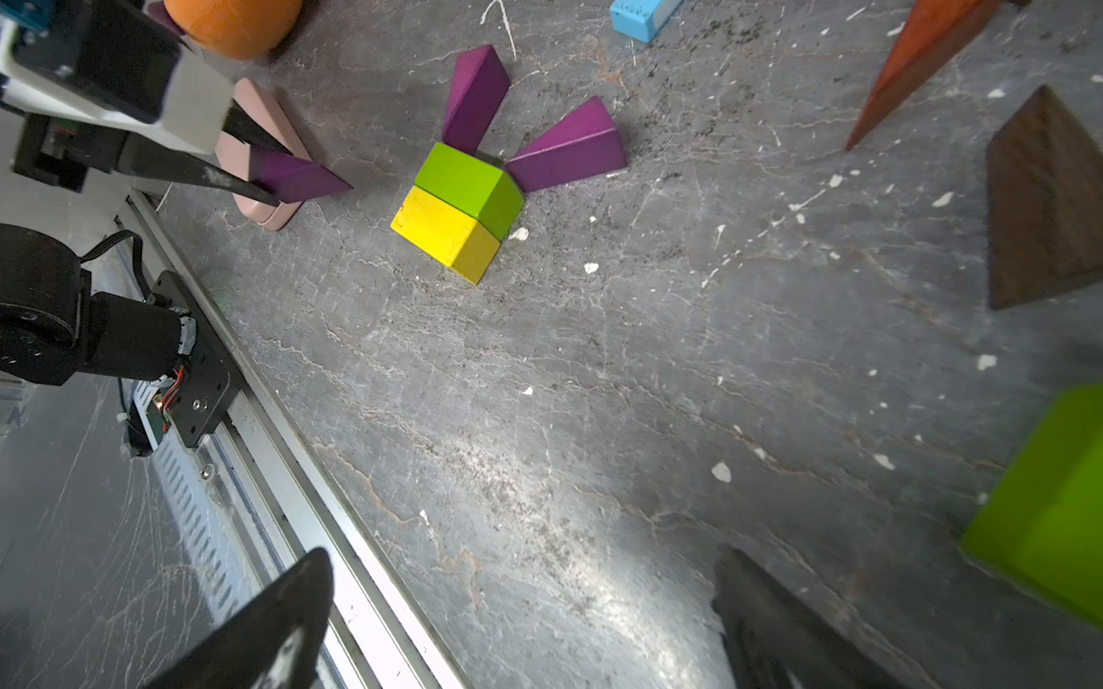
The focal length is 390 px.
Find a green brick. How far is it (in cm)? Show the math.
Pixel: (477, 188)
Edge pixels: (428, 157), (517, 216)
Size in the image = √((517 - 428)² + (216 - 157)²) = 107 px
True size ≈ 6.5 cm
Depth = focal length × true size / size in the image = 390 × 6.5 / 107 = 23.7 cm
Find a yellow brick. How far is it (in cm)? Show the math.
Pixel: (442, 231)
Edge pixels: (402, 205), (490, 261)
Size in the image = √((490 - 402)² + (261 - 205)²) = 104 px
True size ≈ 6.4 cm
Depth = focal length × true size / size in the image = 390 × 6.4 / 104 = 24.0 cm
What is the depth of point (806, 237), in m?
0.17
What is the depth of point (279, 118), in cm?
35.2
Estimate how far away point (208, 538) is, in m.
0.29
